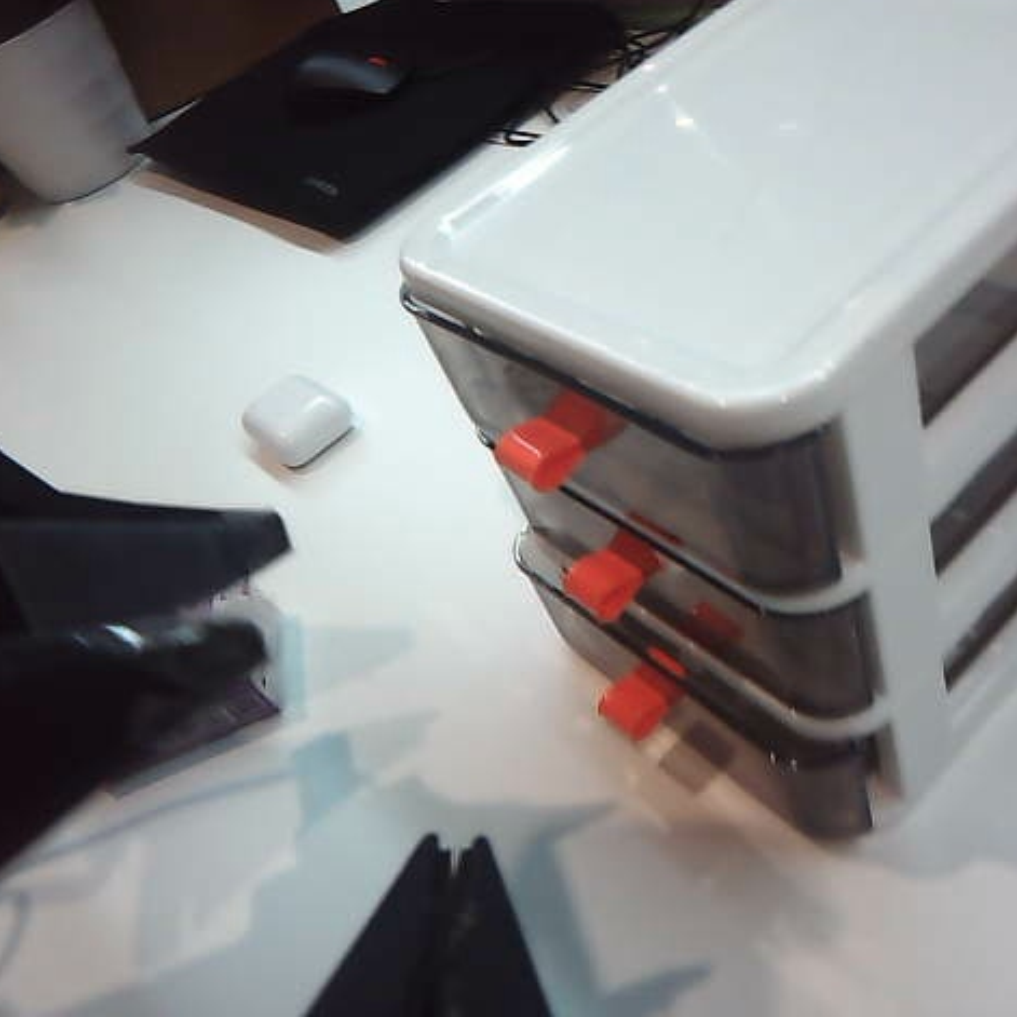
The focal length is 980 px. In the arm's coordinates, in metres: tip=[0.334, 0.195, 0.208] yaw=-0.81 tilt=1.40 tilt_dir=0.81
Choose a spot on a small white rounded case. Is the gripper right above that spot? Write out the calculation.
Small white rounded case: at (299, 419)
Spot straight below the gripper: below the picture
Offset right in the picture ≈ -0.168 m
Offset up in the picture ≈ 0.328 m
Picture right, in the arm's axes = (cos(yaw), sin(yaw)) = (cos(-0.81), sin(-0.81)) = (0.689, -0.724)
Picture up, in the arm's axes = (-sin(yaw), cos(yaw)) = (0.724, 0.689)
Move = offset right × picture right + offset up × picture up = -0.168 × (0.689, -0.724) + 0.328 × (0.724, 0.689) = (0.122, 0.348) m
New position = tip + move = (0.334, 0.195) + (0.122, 0.348) = (0.456, 0.543) m
Length of the move = √(0.122² + 0.348²) = 0.369 m
Lined up (within 0.02 m)? 0.369 ≥ 0.02, so no
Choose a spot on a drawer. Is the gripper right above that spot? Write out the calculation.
Drawer: at (819, 346)
Spot straight below the gripper: below the picture
Offset right in the picture ≈ 0.052 m
Offset up in the picture ≈ 0.105 m
Picture right, in the arm's axes = (cos(yaw), sin(yaw)) = (cos(-0.81), sin(-0.81)) = (0.689, -0.724)
Picture up, in the arm's axes = (-sin(yaw), cos(yaw)) = (0.724, 0.689)
Move = offset right × picture right + offset up × picture up = 0.052 × (0.689, -0.724) + 0.105 × (0.724, 0.689) = (0.112, 0.035) m
New position = tip + move = (0.334, 0.195) + (0.112, 0.035) = (0.446, 0.230) m
Length of the move = √(0.112² + 0.035²) = 0.117 m
Lined up (within 0.02 m)? 0.117 ≥ 0.02, so no
